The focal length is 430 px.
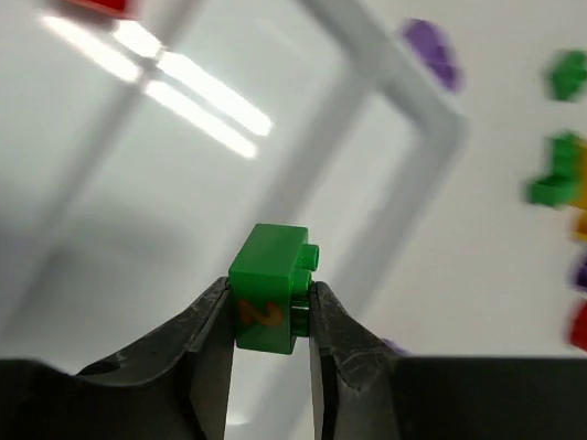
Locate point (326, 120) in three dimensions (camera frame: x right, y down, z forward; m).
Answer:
(0.021, -0.063, 0.278)

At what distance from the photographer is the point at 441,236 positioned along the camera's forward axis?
1.215ft

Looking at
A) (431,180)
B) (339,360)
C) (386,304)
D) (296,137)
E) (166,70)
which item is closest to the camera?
(339,360)

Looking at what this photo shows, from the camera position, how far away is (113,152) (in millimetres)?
224

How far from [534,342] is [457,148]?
318 millimetres

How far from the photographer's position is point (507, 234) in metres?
0.416

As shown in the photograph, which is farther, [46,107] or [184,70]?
[184,70]

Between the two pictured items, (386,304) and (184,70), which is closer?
(184,70)

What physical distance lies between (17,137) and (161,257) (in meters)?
0.094

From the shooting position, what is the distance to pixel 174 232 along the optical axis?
0.250 m

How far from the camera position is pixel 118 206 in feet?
0.760

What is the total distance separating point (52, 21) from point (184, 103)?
6.9 centimetres

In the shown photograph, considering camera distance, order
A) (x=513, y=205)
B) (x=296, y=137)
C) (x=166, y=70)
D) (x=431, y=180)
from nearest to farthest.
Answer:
1. (x=166, y=70)
2. (x=296, y=137)
3. (x=431, y=180)
4. (x=513, y=205)

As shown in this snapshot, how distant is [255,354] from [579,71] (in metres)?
0.363

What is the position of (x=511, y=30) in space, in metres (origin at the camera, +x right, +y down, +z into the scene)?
(0.174, -0.152, 0.353)

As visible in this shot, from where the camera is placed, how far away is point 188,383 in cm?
7.4

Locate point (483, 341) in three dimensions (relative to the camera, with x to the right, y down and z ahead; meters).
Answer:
(0.196, 0.125, 0.441)

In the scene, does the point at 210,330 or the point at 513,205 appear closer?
the point at 210,330

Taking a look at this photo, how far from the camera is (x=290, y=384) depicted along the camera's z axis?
0.305 meters

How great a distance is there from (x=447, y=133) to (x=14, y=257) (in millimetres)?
275

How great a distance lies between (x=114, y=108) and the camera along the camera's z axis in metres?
0.221

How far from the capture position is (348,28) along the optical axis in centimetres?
26.3
